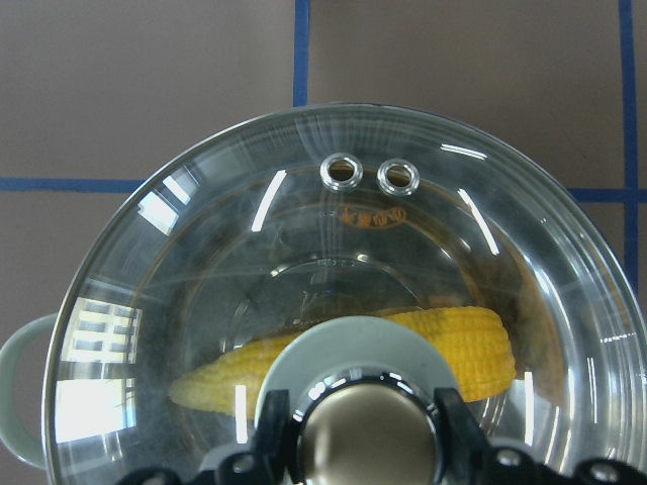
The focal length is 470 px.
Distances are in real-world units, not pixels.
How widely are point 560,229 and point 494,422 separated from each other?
0.351ft

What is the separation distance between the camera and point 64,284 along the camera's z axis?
1.075 ft

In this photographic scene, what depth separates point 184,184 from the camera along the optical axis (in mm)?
202

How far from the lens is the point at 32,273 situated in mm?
328

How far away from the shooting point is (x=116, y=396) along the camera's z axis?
202mm

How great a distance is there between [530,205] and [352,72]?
0.187 m

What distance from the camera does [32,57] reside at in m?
0.336

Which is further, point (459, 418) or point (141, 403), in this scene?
point (141, 403)

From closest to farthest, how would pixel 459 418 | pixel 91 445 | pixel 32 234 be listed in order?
1. pixel 459 418
2. pixel 91 445
3. pixel 32 234

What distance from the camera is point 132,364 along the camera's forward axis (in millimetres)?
207

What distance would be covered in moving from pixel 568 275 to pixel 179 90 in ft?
0.914

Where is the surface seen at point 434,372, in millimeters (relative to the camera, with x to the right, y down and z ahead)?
(34, 43, 153)

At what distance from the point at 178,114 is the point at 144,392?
203mm

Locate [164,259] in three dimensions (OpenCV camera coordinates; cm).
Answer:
(-7.4, 0.9, 20.8)

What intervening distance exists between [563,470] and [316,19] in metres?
0.315

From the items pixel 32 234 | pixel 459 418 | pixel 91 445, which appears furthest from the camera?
pixel 32 234

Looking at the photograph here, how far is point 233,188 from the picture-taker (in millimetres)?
210

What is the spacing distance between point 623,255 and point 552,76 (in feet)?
0.455

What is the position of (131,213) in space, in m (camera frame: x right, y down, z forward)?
(-0.083, -0.011, 0.197)

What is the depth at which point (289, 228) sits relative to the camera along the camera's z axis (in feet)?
0.742

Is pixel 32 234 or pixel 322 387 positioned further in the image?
pixel 32 234

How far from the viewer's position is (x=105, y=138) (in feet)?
1.094

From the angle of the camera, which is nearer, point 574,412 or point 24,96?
point 574,412
